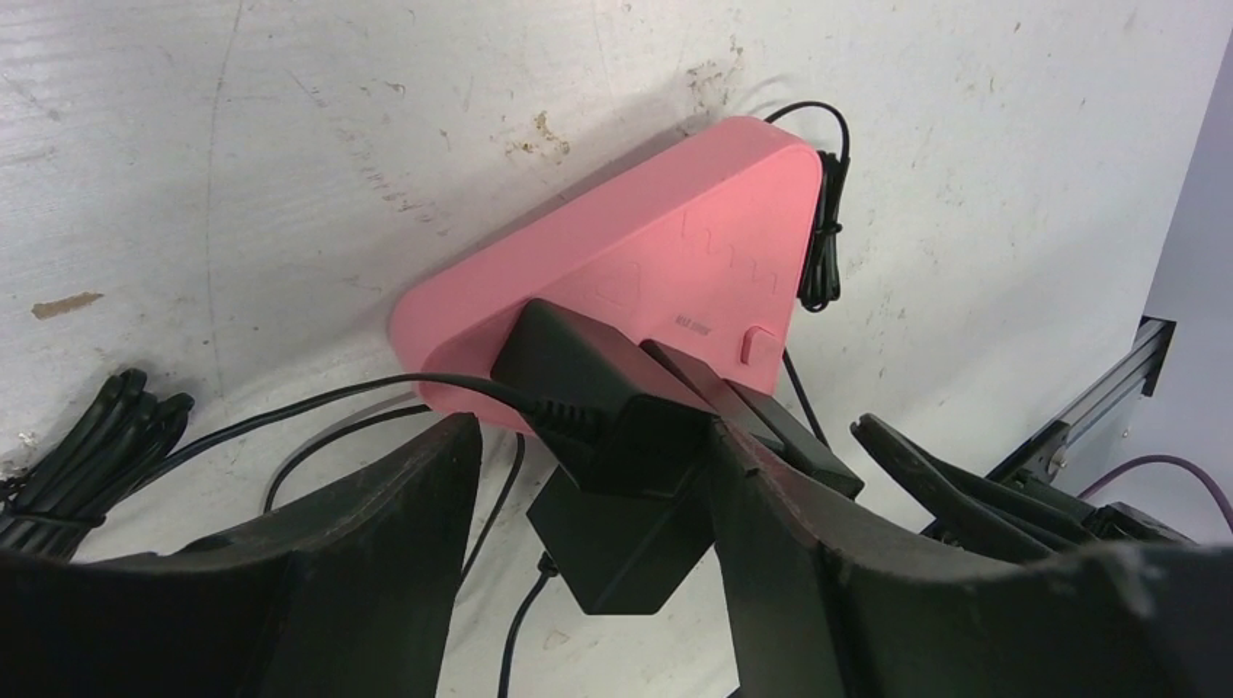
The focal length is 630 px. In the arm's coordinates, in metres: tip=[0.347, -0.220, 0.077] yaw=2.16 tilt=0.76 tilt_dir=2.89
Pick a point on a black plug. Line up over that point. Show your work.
Black plug: pixel (582, 371)
Going straight down, the gripper lands at: (591, 428)
Offset right in the image ≈ -0.002 m
Offset up in the image ≈ 0.015 m
Image right, in the arm's axes = (cos(yaw), sin(yaw)) = (cos(2.16), sin(2.16)) = (-0.556, 0.831)
Image up, in the arm's axes = (-sin(yaw), cos(yaw)) = (-0.831, -0.556)
Move = offset right · image right + offset up · image up = -0.002 · (-0.556, 0.831) + 0.015 · (-0.831, -0.556) = (-0.011, -0.010) m
New position = tip + move = (0.347, -0.220) + (-0.011, -0.010) = (0.336, -0.230) m
Distance to move = √((-0.011)² + (-0.010)²) = 0.015 m
Already lined up (within 0.02 m)? 0.015 < 0.02, so yes
